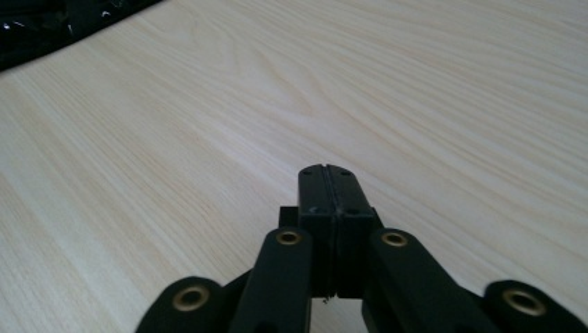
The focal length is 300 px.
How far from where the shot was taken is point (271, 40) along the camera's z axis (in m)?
0.208

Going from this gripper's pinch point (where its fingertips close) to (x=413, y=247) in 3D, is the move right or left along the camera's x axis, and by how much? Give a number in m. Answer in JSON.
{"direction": "right", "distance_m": 0.018}

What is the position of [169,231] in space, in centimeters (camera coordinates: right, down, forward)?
(-5.6, 2.9, 13.5)

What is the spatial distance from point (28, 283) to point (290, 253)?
0.126m

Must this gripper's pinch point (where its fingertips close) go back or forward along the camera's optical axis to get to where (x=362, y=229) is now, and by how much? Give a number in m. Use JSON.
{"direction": "back", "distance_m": 0.038}

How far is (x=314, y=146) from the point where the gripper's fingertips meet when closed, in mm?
51

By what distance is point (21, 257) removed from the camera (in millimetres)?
129

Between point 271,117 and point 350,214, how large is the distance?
0.355 feet

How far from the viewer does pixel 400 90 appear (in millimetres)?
183

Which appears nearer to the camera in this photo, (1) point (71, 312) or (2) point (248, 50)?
(1) point (71, 312)

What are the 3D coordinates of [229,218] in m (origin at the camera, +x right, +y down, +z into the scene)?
(-0.029, 0.024, 0.139)

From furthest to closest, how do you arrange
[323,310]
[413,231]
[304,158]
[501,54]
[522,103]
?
[501,54] > [522,103] > [304,158] > [413,231] > [323,310]

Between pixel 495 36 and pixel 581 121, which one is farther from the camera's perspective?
pixel 495 36

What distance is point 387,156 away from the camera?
15.8 cm

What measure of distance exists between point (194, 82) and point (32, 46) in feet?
0.362

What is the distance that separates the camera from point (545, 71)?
0.191 meters

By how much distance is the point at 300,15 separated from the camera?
0.733ft

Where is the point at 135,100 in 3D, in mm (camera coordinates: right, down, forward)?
(-94, -39, 178)

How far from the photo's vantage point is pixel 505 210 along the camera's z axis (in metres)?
0.141

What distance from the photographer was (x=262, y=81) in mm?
187

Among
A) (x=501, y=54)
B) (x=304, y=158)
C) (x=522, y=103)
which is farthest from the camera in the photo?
(x=501, y=54)

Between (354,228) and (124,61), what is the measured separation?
19.4cm

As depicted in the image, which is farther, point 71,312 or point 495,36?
point 495,36

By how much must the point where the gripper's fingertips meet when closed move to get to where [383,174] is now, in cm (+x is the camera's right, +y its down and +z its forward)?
(3.6, -0.3, 3.9)

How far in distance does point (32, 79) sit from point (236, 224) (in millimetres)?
167

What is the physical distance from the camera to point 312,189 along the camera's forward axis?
0.282ft

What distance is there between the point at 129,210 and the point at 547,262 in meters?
0.187
